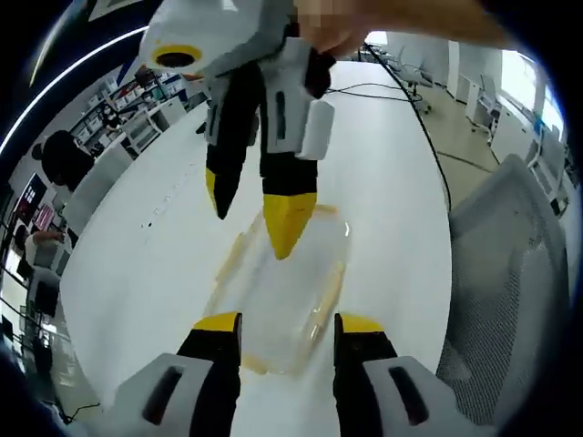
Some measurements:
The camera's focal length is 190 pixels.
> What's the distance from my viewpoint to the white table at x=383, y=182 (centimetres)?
around 30.6cm
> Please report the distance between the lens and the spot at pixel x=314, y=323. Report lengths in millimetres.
around 204mm
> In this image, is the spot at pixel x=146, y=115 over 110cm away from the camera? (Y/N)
Y
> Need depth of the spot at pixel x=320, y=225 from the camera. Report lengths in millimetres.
around 281mm
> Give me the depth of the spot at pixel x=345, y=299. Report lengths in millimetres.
around 214mm
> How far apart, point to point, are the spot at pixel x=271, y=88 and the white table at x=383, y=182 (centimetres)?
around 28.3cm
